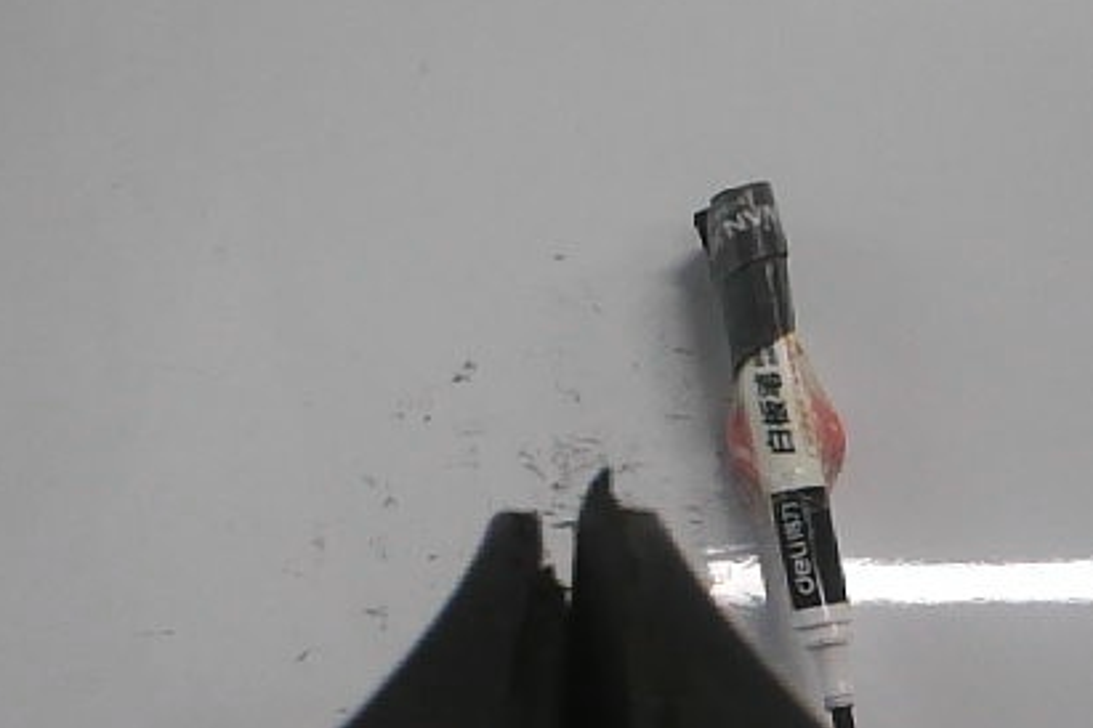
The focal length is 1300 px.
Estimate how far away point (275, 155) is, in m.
0.371
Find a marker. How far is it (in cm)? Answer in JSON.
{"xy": [783, 421], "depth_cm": 32.0}
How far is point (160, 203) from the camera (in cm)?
36.9
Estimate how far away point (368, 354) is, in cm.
35.5
